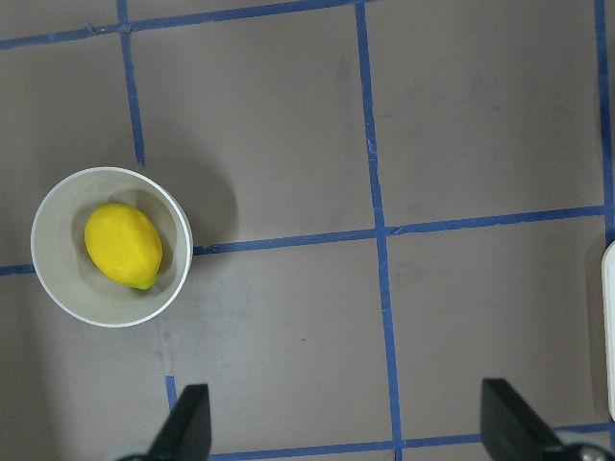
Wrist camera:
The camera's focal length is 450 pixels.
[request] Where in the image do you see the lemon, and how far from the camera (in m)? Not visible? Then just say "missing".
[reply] x=123, y=245, 0.429 metres
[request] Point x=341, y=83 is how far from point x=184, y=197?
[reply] 0.202 metres.
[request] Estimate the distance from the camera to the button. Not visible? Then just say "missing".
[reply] missing
